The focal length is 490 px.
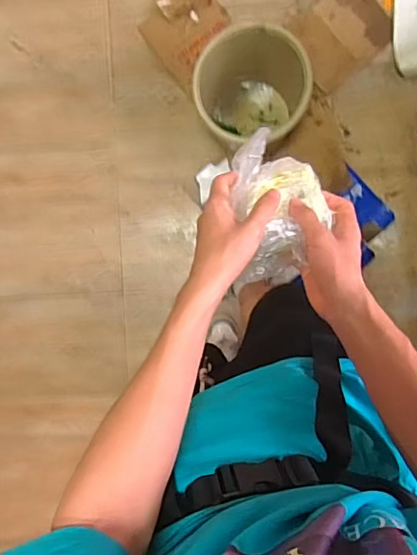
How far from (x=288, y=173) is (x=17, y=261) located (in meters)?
1.07

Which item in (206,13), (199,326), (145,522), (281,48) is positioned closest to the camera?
(145,522)

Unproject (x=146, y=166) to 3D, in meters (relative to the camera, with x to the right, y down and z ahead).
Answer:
(-0.172, -0.303, 1.364)

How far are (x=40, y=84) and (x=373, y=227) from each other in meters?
0.99

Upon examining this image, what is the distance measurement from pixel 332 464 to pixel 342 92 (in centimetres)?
114.4

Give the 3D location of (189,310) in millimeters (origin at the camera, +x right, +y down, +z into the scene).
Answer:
(-18, 31, 452)

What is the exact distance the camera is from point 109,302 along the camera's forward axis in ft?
4.56

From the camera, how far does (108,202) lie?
4.504 ft

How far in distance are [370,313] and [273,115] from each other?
994mm

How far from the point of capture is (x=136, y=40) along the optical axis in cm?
136.1

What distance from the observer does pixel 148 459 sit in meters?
0.39

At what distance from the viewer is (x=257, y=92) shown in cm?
133.8

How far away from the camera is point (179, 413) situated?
16.63 inches

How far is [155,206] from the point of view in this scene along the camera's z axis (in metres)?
1.37

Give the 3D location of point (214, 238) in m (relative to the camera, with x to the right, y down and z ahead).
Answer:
(0.005, -0.037, 0.485)

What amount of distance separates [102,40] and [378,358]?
1.24 meters

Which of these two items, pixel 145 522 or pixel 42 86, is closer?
pixel 145 522

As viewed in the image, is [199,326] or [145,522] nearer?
[145,522]

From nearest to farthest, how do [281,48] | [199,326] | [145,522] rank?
[145,522], [199,326], [281,48]

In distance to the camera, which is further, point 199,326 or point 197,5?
point 197,5

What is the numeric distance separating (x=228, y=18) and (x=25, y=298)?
94.5cm

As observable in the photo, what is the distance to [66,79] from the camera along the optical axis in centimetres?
135.9

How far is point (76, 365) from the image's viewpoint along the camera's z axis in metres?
1.42
